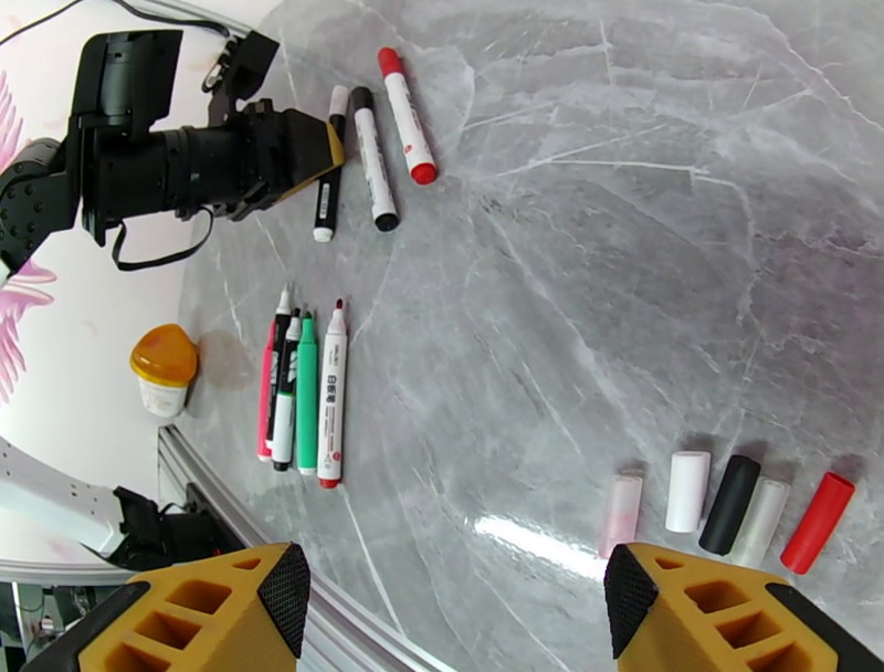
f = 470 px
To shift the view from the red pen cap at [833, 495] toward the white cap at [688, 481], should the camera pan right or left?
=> Left.
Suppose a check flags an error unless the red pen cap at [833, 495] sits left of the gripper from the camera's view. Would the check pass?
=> No.
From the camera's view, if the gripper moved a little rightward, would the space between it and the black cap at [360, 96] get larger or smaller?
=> Larger.
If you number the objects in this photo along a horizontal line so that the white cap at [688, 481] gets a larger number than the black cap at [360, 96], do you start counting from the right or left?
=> Left.
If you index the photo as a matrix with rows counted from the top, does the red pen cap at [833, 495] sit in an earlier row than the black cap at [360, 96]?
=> No.
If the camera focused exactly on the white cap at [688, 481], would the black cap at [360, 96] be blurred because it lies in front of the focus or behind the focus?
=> Behind the focus.
